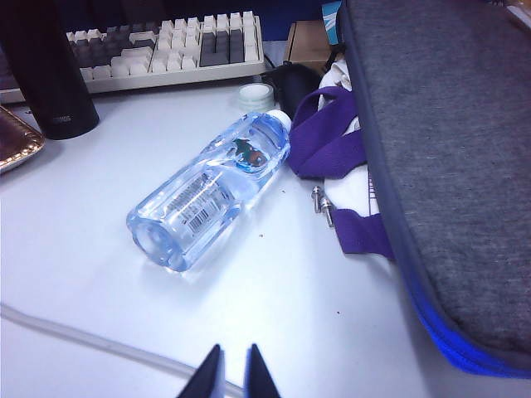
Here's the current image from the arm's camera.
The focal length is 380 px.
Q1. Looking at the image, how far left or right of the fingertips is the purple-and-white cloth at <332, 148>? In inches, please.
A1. right: 2.2

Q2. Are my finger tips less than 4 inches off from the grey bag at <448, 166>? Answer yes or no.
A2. no

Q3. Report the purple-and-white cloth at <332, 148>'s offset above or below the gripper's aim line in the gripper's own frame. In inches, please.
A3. down: 1.8

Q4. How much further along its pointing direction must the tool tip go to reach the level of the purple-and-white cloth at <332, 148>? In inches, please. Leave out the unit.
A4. 8.7

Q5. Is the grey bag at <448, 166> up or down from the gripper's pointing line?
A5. down

